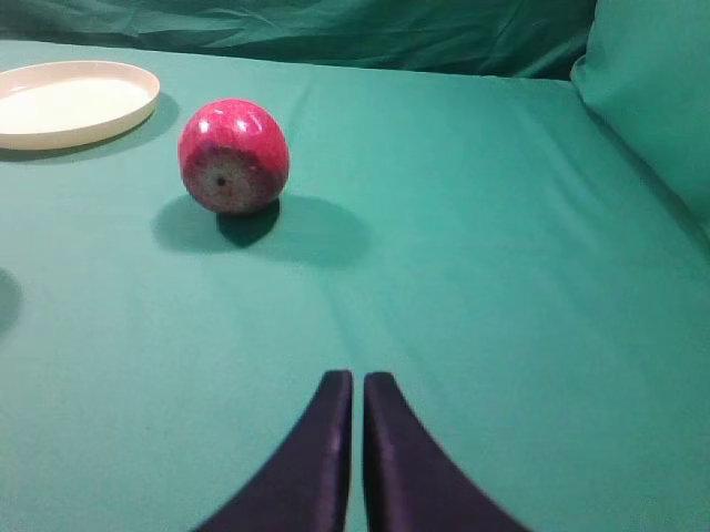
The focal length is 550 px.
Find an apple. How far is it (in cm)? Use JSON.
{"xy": [232, 155], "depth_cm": 36.2}
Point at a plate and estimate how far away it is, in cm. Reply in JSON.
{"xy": [72, 104], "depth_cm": 55.2}
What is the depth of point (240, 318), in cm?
32.6
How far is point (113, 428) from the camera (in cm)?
26.5
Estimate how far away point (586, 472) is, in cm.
25.3
